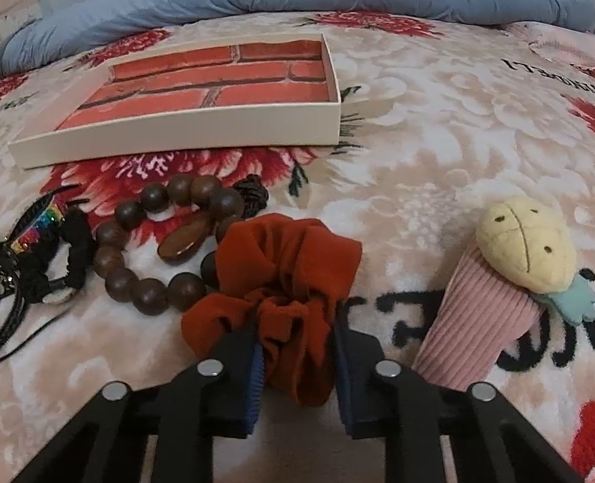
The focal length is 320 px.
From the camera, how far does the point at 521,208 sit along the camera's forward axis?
0.114 metres

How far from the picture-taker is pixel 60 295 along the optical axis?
0.456 feet

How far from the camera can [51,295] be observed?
0.138 m

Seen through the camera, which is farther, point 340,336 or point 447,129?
point 447,129

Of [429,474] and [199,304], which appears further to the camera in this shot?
[199,304]

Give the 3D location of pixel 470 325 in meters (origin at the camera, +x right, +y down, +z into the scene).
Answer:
(0.067, 0.034, 0.109)

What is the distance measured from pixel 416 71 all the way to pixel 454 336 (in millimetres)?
323

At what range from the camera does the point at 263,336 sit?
9.9cm

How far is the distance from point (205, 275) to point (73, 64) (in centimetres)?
81.9

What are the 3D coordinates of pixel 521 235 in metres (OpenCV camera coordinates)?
(0.091, -0.001, 0.106)

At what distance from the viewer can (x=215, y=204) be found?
0.167 meters

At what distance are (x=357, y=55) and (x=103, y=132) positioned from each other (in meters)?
0.324

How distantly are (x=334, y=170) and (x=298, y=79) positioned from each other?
0.164 metres

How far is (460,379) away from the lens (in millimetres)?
101

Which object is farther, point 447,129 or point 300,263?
point 447,129

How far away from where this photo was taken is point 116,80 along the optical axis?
0.376 metres

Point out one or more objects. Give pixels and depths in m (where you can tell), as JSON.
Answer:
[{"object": "wooden bead bracelet", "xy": [141, 257]}, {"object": "rust-orange scrunchie", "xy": [281, 269], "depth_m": 0.115}]

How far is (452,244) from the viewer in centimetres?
16.0
